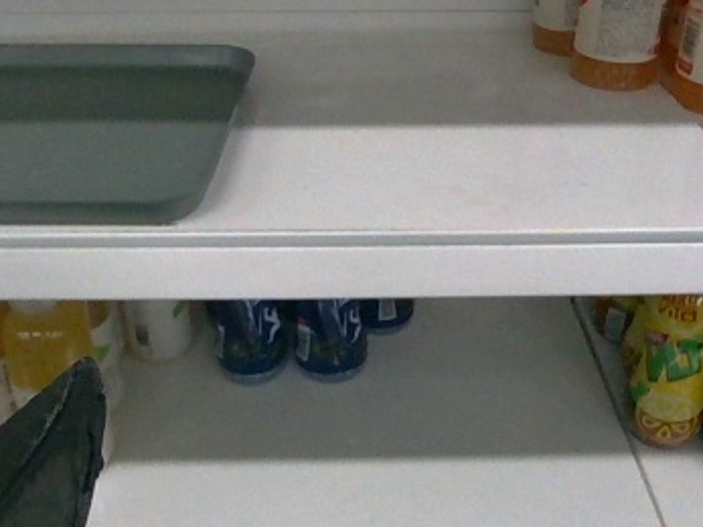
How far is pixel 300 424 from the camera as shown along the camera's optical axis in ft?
2.41

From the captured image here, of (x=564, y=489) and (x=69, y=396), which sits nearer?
(x=69, y=396)

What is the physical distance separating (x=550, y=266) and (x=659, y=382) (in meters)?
0.29

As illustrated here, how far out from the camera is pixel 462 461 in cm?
69.9

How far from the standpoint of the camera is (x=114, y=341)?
686 millimetres

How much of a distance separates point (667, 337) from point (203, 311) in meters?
0.45

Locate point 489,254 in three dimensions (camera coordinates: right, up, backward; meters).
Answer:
(0.074, 0.006, -0.435)

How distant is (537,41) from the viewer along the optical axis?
67.5 centimetres

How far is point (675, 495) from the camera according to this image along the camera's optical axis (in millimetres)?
667

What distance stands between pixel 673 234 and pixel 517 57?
0.899ft

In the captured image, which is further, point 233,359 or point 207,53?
point 233,359

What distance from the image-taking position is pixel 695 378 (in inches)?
25.81

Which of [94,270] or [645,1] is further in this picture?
[645,1]

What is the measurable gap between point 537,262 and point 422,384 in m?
0.36

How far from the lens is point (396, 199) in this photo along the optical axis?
1.535 ft

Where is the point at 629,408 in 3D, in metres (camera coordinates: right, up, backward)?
(0.242, -0.125, -0.715)

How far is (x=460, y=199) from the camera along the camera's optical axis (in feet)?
1.54

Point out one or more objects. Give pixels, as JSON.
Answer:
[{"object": "shelf", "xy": [507, 159]}]
